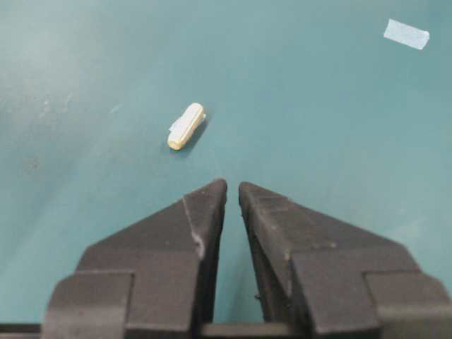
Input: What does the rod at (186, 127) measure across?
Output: 0.4 in
